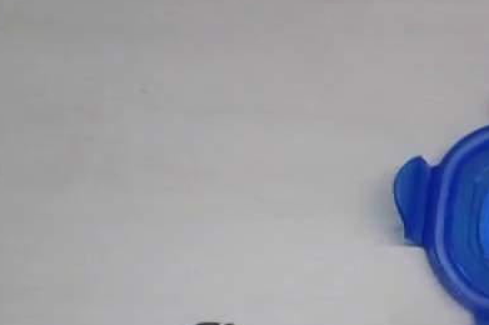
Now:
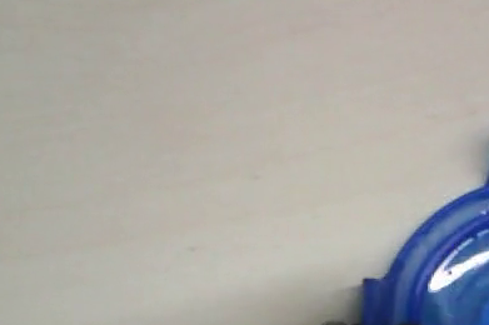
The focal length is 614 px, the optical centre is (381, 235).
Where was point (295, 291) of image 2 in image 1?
[383, 158]
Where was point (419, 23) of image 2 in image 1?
[475, 33]
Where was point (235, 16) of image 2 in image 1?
[376, 8]
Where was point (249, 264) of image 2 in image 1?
[361, 139]
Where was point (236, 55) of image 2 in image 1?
[373, 29]
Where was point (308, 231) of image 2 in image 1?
[395, 129]
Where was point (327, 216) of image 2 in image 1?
[407, 123]
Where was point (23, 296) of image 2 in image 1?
[237, 129]
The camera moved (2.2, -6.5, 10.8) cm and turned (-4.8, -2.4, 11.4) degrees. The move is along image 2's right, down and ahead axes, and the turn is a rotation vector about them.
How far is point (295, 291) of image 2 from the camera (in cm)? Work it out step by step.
Same point in image 1: (383, 158)
Lens distortion: small
Corrected for the turn = (383, 158) rotated by (4.8, 2.4, -11.4) degrees = (388, 104)
Disparity in y = 104 - 291 = -187 px
Pixels from centre = 104 - 235 = -131 px
Depth = (focal length × move down - pixels from centre × move ahead) / disparity = (614 × (-6.5) - (-131) × 10.8) / (-187) = (-3991 - (-1414.8)) / (-187) = -2576.2 / (-187) = 13.8 cm
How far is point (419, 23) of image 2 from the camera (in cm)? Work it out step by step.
Same point in image 1: (475, 33)
Lens distortion: small
Corrected for the turn = (475, 33) rotated by (4.8, 2.4, -11.4) degrees = (456, -45)
Disparity in y = -45 - 23 = -68 px
Pixels from centre = -45 - 235 = -280 px
Depth = (focal length × move down - pixels from centre × move ahead) / disparity = (614 × (-6.5) - (-280) × 10.8) / (-68) = (-3991 - (-3024)) / (-68) = -967 / (-68) = 14.2 cm
